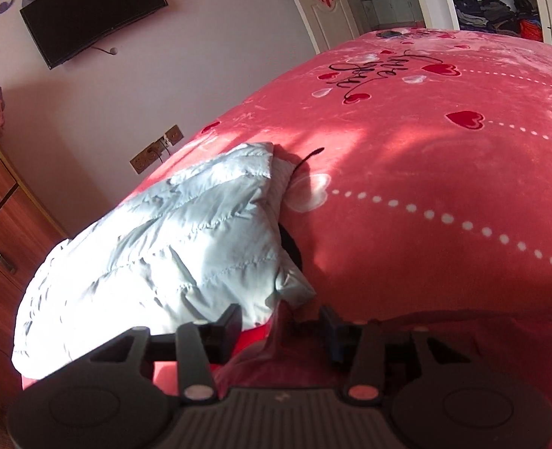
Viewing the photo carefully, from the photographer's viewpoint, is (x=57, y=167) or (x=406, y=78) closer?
(x=406, y=78)

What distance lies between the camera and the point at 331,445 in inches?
1.62

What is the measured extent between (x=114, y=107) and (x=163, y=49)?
1.446 ft

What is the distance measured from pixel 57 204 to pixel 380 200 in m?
1.425

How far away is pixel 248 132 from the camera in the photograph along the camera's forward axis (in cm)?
49.1

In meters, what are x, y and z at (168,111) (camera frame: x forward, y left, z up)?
(1.422, 0.606, 0.646)

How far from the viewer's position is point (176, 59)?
1.361m

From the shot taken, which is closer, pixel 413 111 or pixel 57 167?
pixel 413 111

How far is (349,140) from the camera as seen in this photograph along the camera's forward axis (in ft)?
1.110

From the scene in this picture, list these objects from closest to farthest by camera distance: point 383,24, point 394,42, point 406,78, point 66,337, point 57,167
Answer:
1. point 66,337
2. point 406,78
3. point 394,42
4. point 57,167
5. point 383,24

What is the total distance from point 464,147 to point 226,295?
28.0cm

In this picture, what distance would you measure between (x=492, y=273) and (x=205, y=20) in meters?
1.916

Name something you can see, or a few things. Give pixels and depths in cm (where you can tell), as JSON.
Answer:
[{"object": "folded pale blue quilted jacket", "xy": [163, 252], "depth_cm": 23.4}, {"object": "wooden dresser", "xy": [6, 226]}, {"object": "wall television", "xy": [92, 19]}, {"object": "dark red fabric", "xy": [456, 340]}]

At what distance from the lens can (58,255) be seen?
0.370 metres

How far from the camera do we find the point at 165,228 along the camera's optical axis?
0.251 meters

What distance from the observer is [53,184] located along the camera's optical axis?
103.4 centimetres

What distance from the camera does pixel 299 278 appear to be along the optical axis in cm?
19.9

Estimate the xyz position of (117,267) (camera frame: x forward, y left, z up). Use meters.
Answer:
(0.246, 0.157, -0.040)
